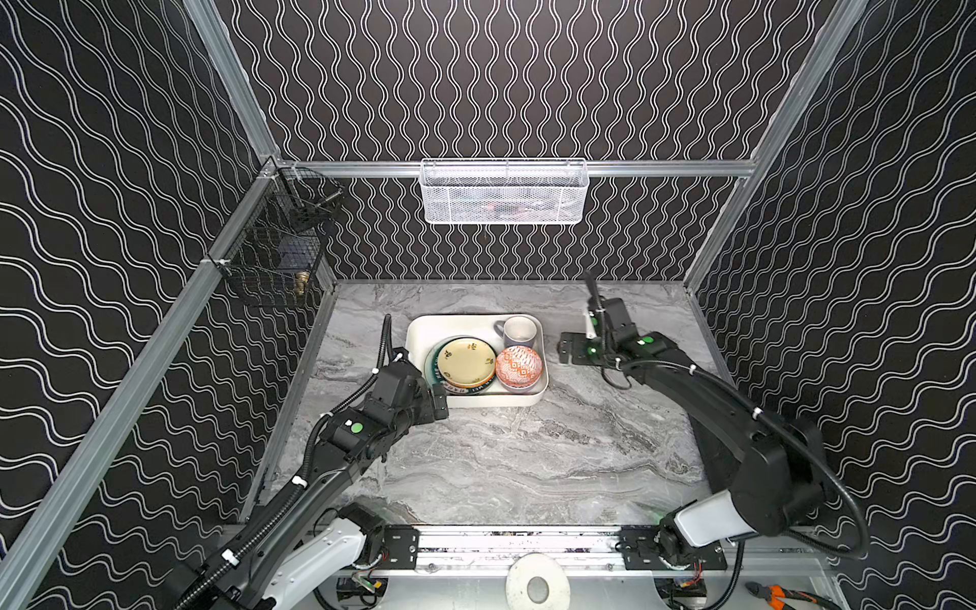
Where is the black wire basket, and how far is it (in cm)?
(272, 258), 95.6 cm
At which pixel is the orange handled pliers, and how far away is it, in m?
(776, 595), 0.701 m
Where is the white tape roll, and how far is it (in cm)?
(523, 568), 73.4 cm
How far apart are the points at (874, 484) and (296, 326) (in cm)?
131.1
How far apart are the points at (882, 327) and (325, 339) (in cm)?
121.8
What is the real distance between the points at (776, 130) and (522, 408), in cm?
87.1
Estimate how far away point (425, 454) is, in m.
0.884
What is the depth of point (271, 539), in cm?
42.9
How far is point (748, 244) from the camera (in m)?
0.996
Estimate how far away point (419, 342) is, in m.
1.062
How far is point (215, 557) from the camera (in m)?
0.410
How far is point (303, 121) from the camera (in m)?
0.883
